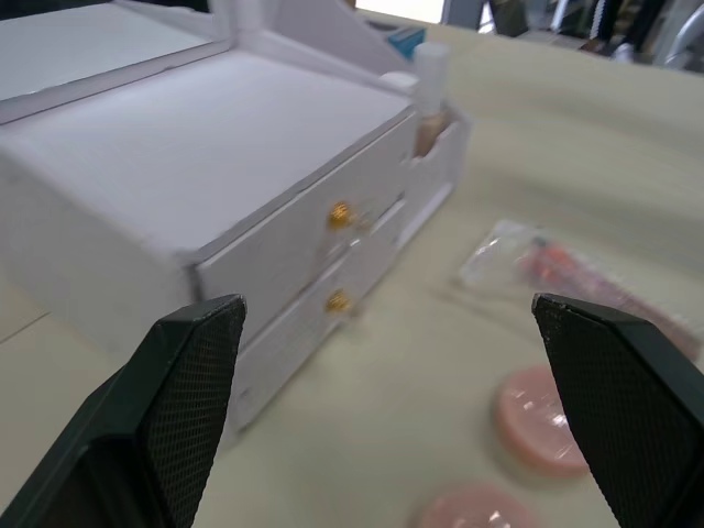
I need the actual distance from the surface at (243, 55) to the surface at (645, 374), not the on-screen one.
277 millimetres

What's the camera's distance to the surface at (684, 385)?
61 millimetres

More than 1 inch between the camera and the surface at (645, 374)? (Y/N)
Y

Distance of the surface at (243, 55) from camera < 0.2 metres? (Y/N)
N

